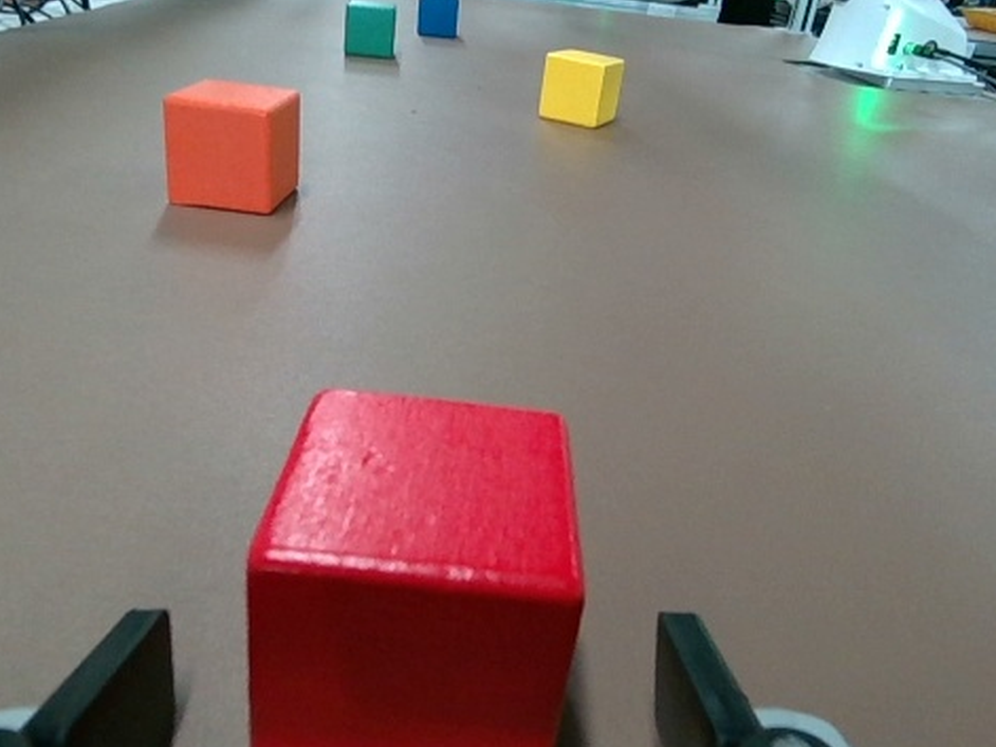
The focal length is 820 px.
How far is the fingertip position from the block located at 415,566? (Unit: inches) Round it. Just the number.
2

